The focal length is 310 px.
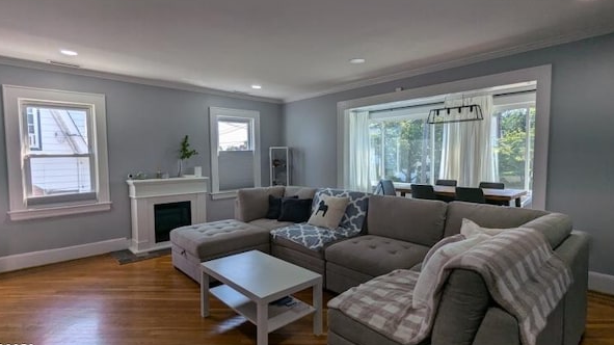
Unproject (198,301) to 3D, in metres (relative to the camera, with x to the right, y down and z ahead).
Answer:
(-0.97, 1.17, 2.82)

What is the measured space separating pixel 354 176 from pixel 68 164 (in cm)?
426

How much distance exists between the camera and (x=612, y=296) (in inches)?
110

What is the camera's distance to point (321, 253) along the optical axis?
117 inches

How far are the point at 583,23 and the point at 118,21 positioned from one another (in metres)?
3.90

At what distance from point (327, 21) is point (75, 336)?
10.1ft

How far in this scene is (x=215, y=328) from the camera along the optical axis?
2.38 m

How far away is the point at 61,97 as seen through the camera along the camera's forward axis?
3844mm

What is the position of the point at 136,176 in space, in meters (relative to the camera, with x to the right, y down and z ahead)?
(-2.38, 0.05, 4.39)

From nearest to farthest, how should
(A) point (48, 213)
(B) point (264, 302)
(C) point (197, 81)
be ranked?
(B) point (264, 302) → (A) point (48, 213) → (C) point (197, 81)

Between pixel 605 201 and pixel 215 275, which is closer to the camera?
pixel 215 275

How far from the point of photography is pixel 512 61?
3313 millimetres

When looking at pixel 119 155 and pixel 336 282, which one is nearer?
pixel 336 282

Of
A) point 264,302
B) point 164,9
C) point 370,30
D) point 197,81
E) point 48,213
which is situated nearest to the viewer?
point 264,302

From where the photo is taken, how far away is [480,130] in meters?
4.89

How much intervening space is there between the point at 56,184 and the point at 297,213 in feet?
9.89

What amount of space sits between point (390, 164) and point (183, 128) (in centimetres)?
390

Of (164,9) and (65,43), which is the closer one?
(164,9)

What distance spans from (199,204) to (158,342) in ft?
9.20

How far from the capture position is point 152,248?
432 cm

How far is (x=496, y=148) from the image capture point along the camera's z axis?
493cm

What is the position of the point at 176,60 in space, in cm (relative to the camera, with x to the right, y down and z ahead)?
(-150, -128, 359)

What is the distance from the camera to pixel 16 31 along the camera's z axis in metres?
2.72
